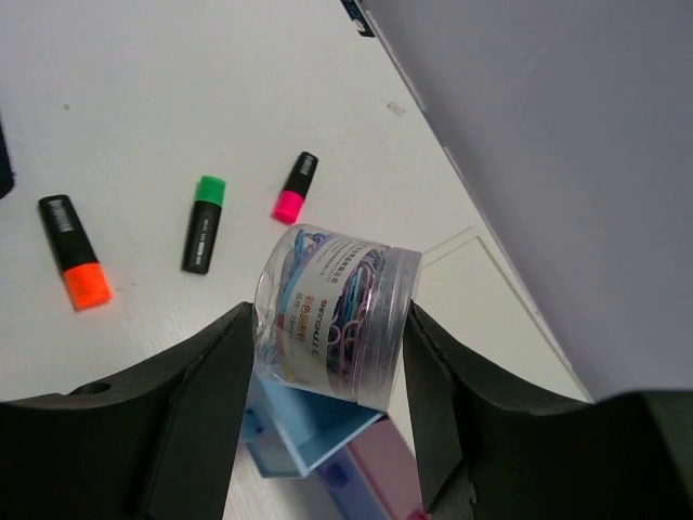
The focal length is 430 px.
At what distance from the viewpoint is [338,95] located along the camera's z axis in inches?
24.04

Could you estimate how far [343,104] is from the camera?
60.7 centimetres

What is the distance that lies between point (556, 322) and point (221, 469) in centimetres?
61.8

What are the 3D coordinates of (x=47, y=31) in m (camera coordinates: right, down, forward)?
(-0.315, -0.247, 0.441)

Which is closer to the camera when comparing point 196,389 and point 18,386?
point 196,389

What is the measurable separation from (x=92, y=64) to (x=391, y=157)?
37.5 cm

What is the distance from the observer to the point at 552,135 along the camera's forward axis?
0.56 meters

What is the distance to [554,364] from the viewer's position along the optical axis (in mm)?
337

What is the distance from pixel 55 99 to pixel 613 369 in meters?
0.73

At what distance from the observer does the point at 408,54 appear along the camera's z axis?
0.72 meters

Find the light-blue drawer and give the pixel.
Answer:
[292, 434]

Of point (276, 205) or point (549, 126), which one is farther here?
point (549, 126)

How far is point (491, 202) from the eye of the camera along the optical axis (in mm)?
665

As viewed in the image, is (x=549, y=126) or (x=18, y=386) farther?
(x=549, y=126)

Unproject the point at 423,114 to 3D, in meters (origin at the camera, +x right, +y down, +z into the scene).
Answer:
(0.132, -0.260, 0.724)

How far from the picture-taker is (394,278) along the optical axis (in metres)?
0.14

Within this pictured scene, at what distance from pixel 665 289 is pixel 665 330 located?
0.05 m

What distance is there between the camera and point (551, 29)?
530mm
